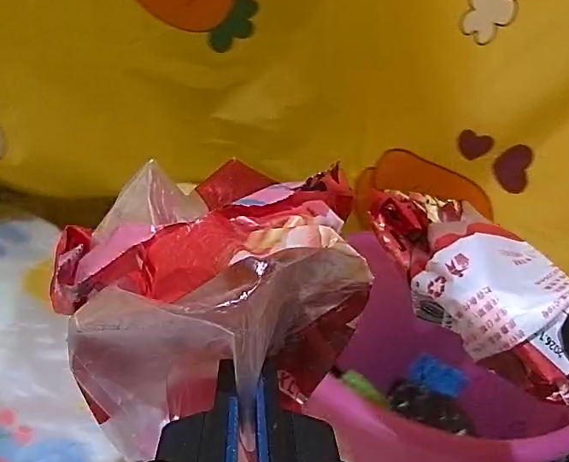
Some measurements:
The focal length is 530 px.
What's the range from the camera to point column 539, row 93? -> 42.4 centimetres.
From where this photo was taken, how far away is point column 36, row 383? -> 28.2 centimetres.
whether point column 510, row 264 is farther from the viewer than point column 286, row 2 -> No.
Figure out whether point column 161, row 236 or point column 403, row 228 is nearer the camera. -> Point column 161, row 236.
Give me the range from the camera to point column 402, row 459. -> 23.8 centimetres.
